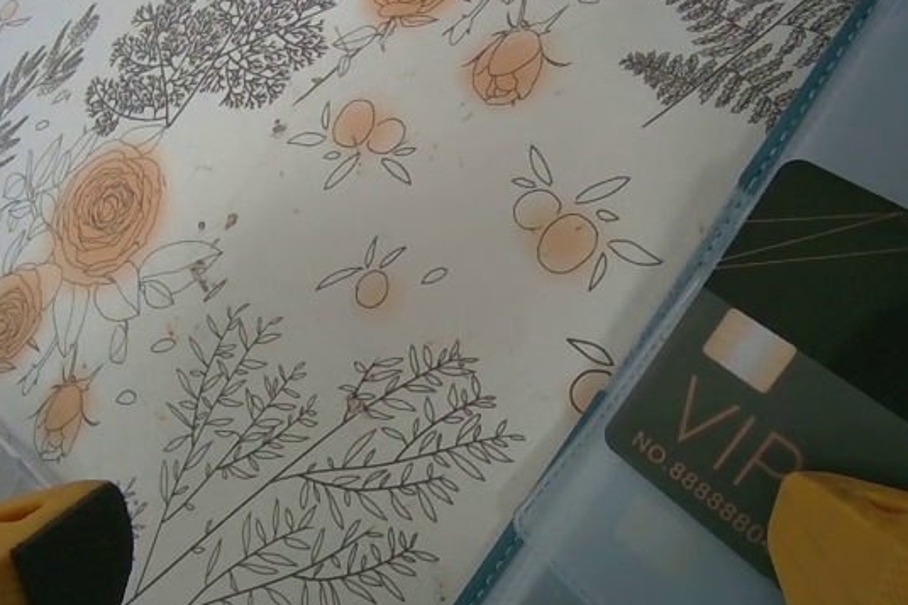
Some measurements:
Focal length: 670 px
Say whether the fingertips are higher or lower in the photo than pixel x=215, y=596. higher
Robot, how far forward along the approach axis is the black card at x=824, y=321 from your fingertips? roughly 1.7 cm
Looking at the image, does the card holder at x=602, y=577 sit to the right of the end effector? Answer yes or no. yes
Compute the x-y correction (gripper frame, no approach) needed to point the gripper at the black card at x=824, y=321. 5.6 cm to the right, 2.1 cm up
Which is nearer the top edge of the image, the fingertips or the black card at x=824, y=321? the black card at x=824, y=321
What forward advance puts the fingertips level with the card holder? roughly 0.7 cm
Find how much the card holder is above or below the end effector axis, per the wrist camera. 2.2 cm down
